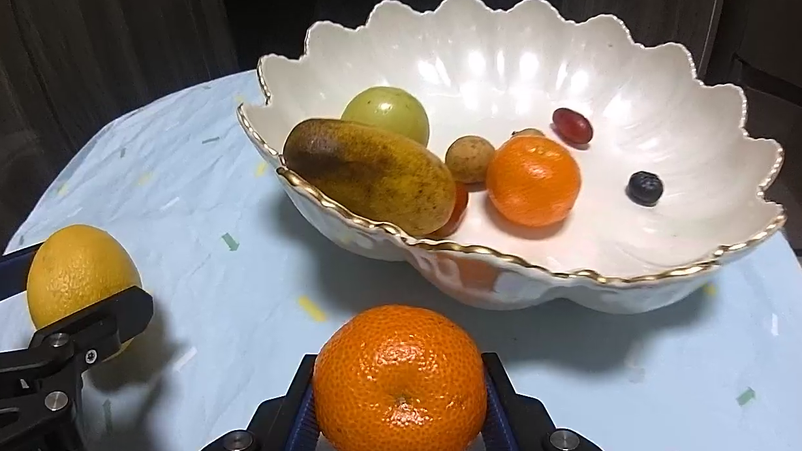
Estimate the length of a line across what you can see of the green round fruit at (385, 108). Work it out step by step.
Real span ≈ 4.1 cm
Opposite edges: (352, 98), (429, 123)
Span in pixels = √((429 - 352)² + (123 - 98)²) = 81 px
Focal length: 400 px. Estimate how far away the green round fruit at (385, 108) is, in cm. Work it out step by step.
Distance from the camera = focal length × real span / span in pixels = 400 × 4.1 / 81 = 20.2 cm
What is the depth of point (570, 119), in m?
0.22
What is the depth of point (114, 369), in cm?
15.0
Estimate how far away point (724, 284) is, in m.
0.16
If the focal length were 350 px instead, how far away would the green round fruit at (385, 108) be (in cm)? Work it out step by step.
Distance from the camera = focal length × real span / span in pixels = 350 × 4.1 / 81 = 17.7 cm
